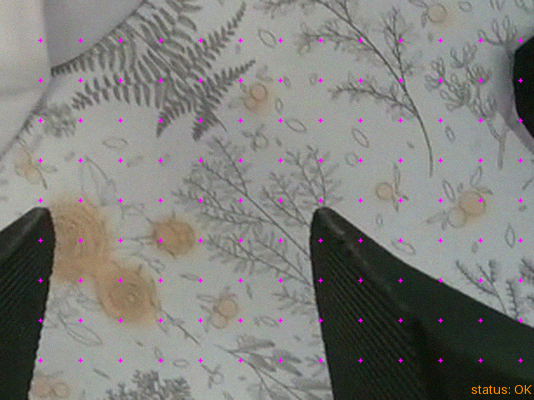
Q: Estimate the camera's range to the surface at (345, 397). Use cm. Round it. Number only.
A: 13
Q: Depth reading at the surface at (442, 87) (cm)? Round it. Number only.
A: 34
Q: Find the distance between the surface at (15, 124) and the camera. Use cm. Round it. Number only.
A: 34
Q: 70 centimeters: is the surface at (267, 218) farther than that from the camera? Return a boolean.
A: false
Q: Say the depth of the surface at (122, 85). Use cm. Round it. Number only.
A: 34
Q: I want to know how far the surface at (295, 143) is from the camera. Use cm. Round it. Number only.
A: 34
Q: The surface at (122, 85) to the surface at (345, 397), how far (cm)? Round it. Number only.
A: 24
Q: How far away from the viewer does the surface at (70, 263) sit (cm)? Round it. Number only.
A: 35
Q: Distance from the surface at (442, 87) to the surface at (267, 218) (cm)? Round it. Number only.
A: 11
